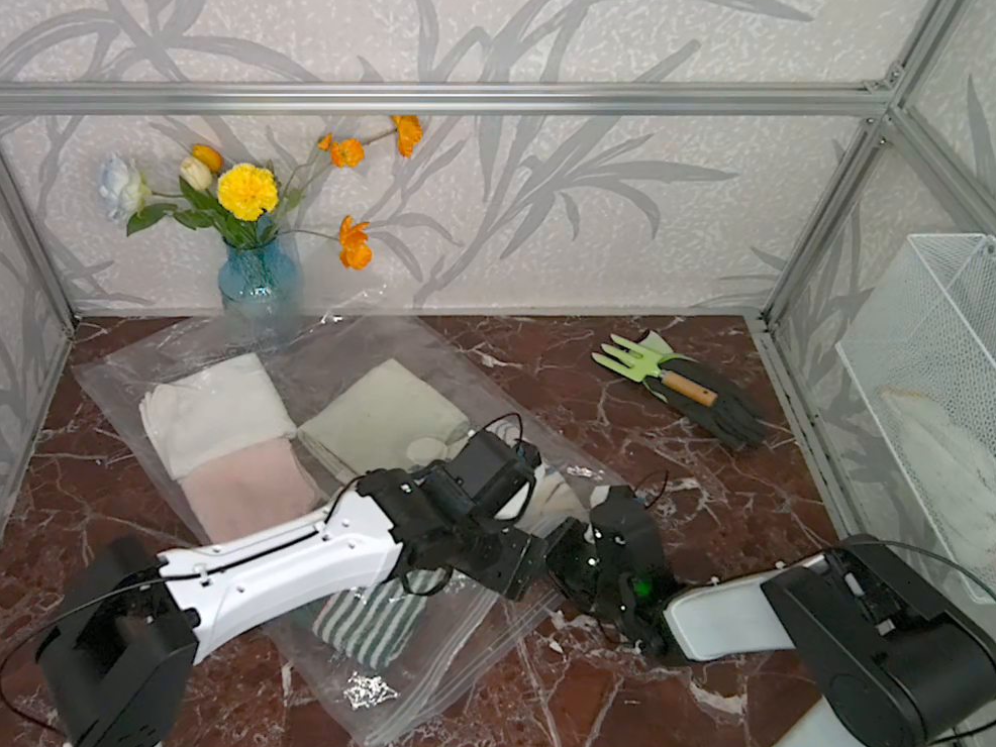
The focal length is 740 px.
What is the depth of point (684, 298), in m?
1.270
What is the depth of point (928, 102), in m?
0.936
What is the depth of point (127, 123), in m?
1.009
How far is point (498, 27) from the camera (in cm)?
92.2
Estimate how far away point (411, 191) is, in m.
1.100
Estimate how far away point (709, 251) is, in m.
1.189
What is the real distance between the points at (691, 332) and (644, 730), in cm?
64.0
